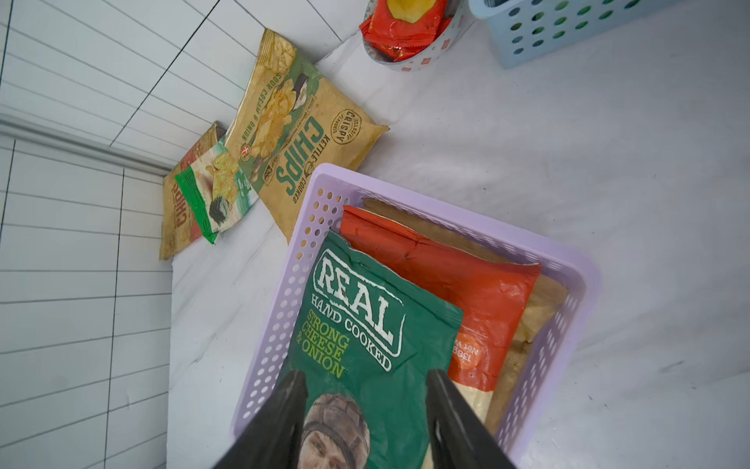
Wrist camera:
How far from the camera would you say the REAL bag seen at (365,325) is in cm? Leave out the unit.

23.9

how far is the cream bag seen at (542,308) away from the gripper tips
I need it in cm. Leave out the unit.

17.1

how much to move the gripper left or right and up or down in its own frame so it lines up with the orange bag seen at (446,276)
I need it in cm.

6.6 to the right / 3.7 down

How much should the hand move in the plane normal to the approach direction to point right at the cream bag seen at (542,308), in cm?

13.4 to the right / 4.8 down

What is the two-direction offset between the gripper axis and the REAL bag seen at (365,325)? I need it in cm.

0.1 to the left / 8.7 down

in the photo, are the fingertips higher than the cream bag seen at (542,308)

no

